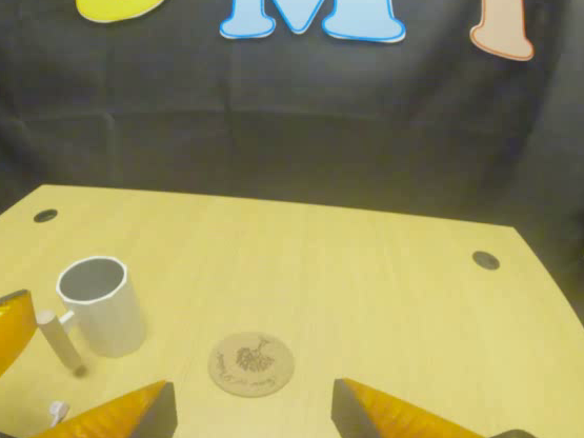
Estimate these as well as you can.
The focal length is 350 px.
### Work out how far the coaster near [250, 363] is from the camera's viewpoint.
Estimated at 29.8 cm.

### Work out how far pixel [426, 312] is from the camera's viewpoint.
Estimated at 39.1 cm.

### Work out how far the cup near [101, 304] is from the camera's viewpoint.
Estimated at 24.1 cm.

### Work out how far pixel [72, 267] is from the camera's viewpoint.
Estimated at 26.9 cm.

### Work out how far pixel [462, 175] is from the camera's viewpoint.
Estimated at 61.6 cm.

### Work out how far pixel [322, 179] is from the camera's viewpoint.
Estimated at 66.2 cm.

